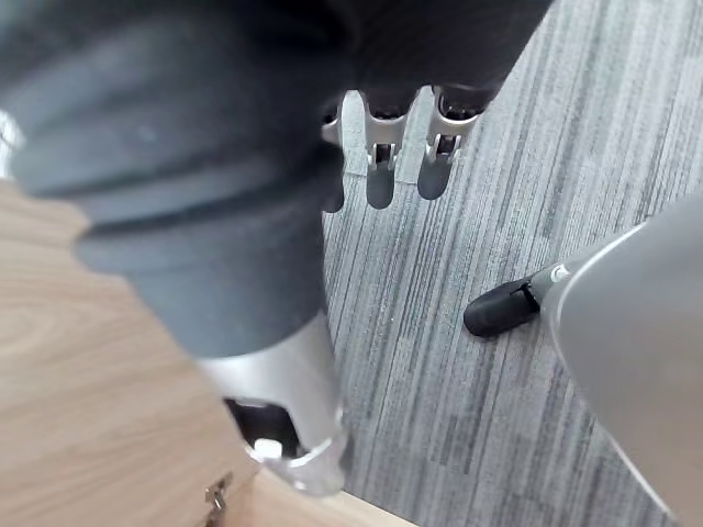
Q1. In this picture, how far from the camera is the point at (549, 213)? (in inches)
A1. 21.5

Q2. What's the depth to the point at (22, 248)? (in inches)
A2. 11.1

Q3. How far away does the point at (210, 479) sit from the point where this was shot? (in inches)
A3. 20.4

